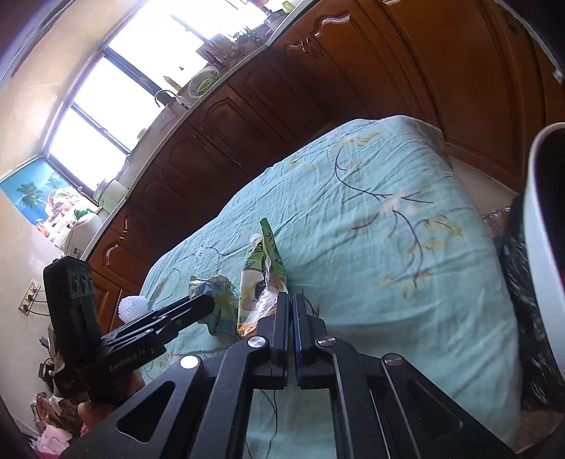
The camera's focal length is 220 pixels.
How far is the point at (339, 120) beyond the point at (139, 270) as seen from the camera (m)? Roughly is fine. 0.2m
between the point at (385, 286) and the point at (226, 174) which is further from camera the point at (226, 174)
Give me the depth of the point at (276, 113). Measure in m. Roughly is fine. 1.2m
Compute the depth of the point at (111, 147) in camera coordinates. Measure in m. Roughly is fine. 1.5m
Estimate the camera's range to the point at (159, 217). Measure in m. Roughly is fine. 1.4m
How far is the point at (385, 286) to the point at (276, 113) (m)? Roughly is fine. 1.4m
